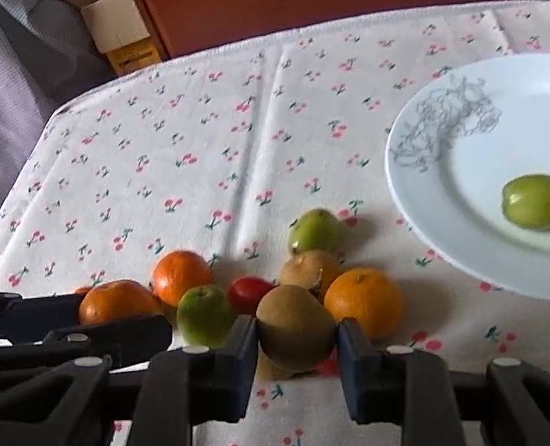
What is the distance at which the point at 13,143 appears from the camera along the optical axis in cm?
60.5

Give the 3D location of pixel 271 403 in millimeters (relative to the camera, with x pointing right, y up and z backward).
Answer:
(-2, -79, -207)

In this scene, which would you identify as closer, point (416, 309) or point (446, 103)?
point (416, 309)

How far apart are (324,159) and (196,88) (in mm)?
171

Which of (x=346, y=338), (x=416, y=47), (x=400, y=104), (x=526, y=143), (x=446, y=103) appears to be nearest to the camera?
(x=346, y=338)

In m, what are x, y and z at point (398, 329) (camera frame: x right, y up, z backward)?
(0.056, -0.048, -0.214)

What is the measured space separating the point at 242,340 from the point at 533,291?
0.449 feet

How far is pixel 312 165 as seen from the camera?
1.007 ft

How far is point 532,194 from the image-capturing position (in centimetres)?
20.8

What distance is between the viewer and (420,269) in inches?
9.15

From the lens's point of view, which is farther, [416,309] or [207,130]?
[207,130]

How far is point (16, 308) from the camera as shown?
0.174m

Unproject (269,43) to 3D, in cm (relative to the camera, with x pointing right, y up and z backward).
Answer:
(-0.6, 16.4, -42.8)

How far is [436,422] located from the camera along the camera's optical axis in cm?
7.0

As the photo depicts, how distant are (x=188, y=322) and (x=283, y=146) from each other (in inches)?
5.87

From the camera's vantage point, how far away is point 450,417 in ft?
0.231

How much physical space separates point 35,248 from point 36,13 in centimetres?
36.4

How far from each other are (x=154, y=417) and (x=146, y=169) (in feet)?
1.011

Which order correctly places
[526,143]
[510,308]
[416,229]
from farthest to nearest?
[526,143] > [416,229] > [510,308]

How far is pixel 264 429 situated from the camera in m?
0.200

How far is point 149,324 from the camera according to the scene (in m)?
0.179

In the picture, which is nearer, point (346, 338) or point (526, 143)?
point (346, 338)

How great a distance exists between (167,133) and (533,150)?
27.3 centimetres
